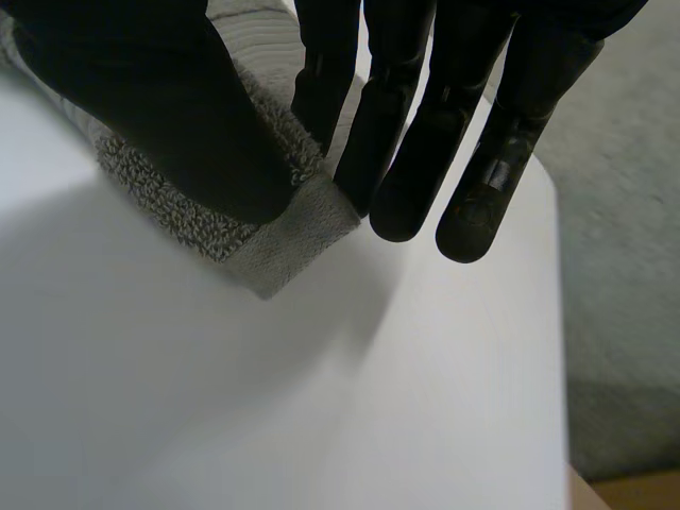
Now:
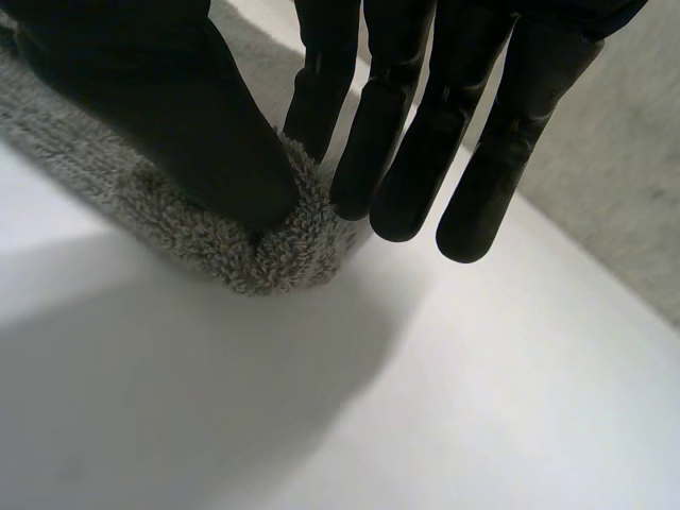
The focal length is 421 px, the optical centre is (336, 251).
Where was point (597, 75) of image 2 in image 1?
out of view
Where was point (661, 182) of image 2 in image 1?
out of view
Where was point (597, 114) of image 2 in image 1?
out of view
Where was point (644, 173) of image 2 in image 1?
out of view
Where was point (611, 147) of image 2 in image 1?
out of view
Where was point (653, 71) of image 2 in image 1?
out of view
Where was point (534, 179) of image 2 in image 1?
out of view
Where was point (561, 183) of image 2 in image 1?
out of view
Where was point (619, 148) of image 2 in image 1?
out of view
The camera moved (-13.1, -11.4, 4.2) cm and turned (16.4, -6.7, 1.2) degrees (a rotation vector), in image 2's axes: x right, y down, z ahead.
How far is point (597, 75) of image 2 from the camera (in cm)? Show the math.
Same point in image 1: out of view, so can't triangulate
Depth by eye ≈ 51.5 cm
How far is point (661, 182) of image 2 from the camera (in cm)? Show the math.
Same point in image 1: out of view, so can't triangulate
Depth by eye ≈ 51.0 cm
